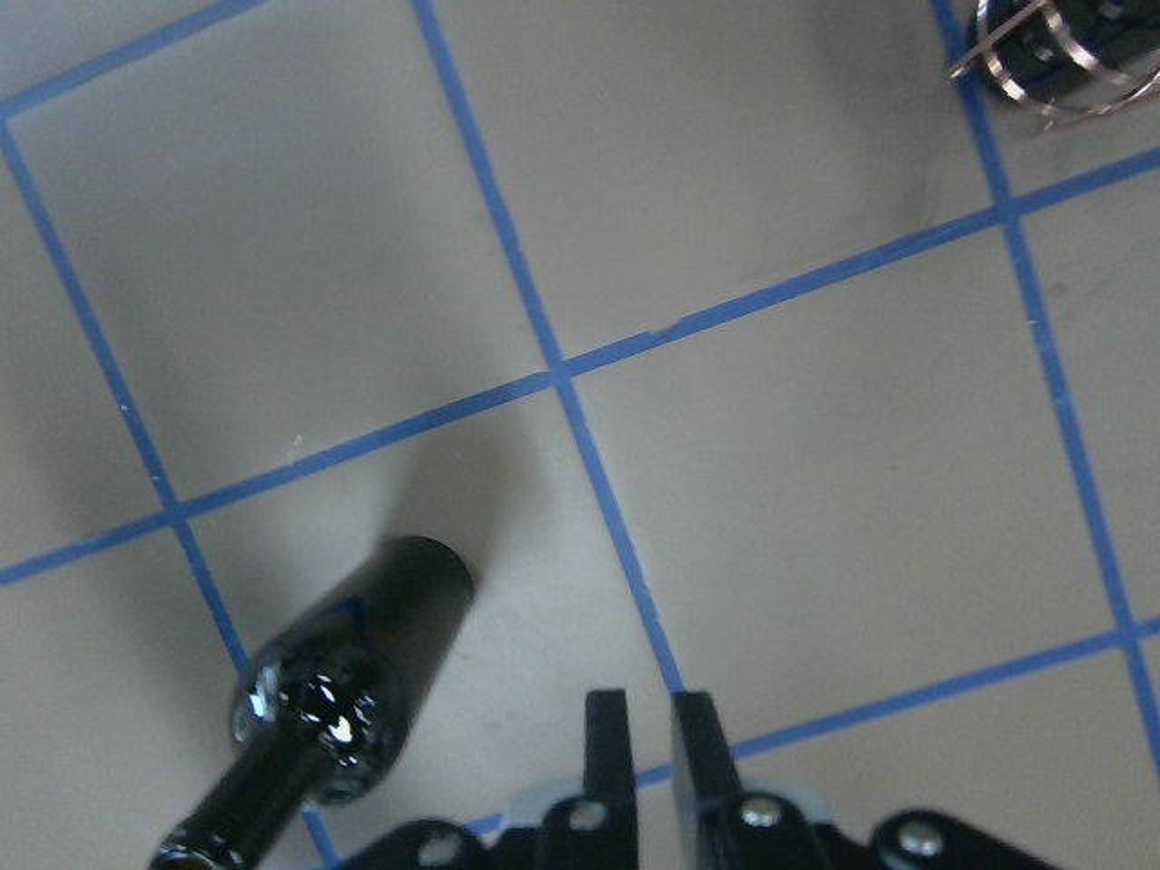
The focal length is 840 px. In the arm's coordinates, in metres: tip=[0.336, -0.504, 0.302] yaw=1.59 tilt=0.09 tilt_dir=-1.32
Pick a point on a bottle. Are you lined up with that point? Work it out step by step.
Bottle: at (332, 693)
Going straight down, the gripper lands at: (658, 477)
Gap right in the picture ≈ -0.122 m
Gap up in the picture ≈ -0.055 m
Picture right, in the arm's axes = (cos(yaw), sin(yaw)) = (cos(1.59), sin(1.59)) = (-0.019, 1.000)
Picture up, in the arm's axes = (-sin(yaw), cos(yaw)) = (-1.000, -0.019)
Move = gap right · picture right + gap up · picture up = -0.122 · (-0.019, 1.000) + (-0.055) · (-1.000, -0.019) = (0.057, -0.121) m
Target = tip + move = (0.336, -0.504) + (0.057, -0.121) = (0.393, -0.625) m
Length of the move = √(0.057² + (-0.121)²) = 0.134 m
Lined up (within 0.02 m)? 0.134 ≥ 0.02, so no
